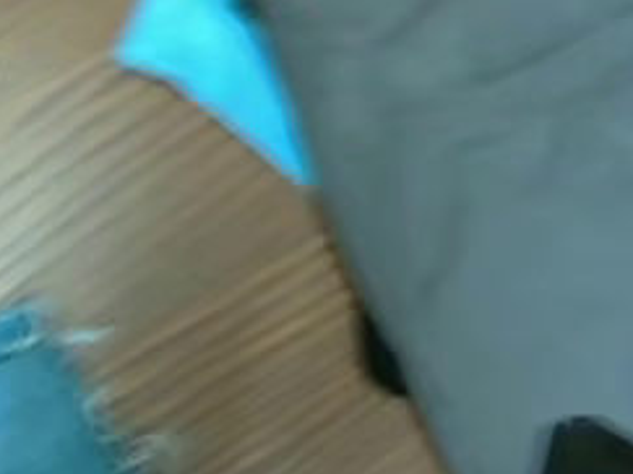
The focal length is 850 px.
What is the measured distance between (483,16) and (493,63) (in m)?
0.021

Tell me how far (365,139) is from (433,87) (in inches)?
1.52

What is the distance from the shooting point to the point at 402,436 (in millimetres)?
404

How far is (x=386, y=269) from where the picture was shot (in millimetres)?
371

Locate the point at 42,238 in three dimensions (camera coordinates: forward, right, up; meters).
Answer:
(0.364, -0.121, -0.001)

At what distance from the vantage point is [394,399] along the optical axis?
40.3 centimetres

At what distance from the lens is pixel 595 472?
0.092 meters

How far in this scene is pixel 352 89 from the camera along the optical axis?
369 mm

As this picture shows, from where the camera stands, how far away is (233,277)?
38.6cm

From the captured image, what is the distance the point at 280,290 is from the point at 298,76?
0.097 metres

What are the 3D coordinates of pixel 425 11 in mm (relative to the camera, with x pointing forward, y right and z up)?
(373, 46, 98)

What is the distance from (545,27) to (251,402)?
209mm

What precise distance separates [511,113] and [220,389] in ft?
0.583

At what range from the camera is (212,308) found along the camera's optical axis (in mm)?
383

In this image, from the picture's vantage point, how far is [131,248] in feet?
1.228

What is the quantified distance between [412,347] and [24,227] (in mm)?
175

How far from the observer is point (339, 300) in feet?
1.309

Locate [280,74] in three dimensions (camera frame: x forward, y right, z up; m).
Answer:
(0.369, -0.016, 0.071)
